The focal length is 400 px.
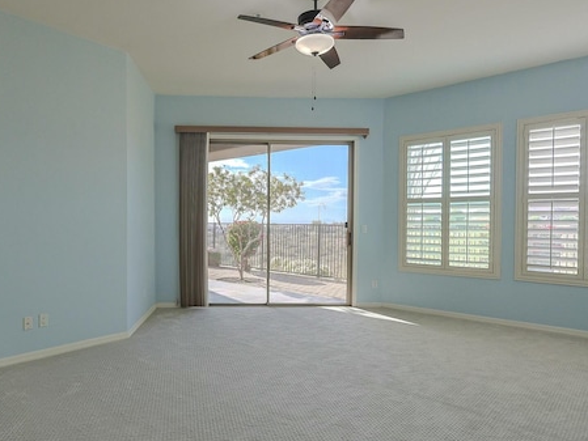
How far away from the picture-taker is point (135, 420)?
2324 mm

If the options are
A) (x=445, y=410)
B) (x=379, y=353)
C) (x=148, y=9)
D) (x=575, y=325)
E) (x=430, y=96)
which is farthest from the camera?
(x=430, y=96)

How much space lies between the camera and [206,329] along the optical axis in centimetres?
441

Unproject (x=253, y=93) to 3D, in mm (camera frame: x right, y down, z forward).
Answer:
(-569, -1721, 5437)

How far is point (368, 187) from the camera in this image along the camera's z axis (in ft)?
19.1

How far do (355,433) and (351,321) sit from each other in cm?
266

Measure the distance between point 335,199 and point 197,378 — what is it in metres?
3.59

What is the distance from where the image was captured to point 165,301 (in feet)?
17.7

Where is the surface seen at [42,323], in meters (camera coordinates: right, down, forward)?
(-2.26, 0.93, 3.36)

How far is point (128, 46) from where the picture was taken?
12.7 feet

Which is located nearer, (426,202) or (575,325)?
(575,325)

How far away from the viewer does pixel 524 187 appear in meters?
4.87

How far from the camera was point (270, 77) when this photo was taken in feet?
15.9

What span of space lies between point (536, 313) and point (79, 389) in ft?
15.7

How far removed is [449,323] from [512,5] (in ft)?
11.0

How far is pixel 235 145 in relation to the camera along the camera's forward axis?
572 cm

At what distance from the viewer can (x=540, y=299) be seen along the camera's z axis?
15.7 ft

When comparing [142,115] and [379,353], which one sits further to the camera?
[142,115]

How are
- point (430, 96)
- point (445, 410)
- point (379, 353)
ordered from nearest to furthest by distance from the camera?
point (445, 410) < point (379, 353) < point (430, 96)

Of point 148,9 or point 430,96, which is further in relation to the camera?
point 430,96

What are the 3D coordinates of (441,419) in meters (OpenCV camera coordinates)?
(0.91, 1.24, 2.55)

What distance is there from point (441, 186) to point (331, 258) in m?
1.90

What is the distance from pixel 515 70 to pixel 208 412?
16.0ft
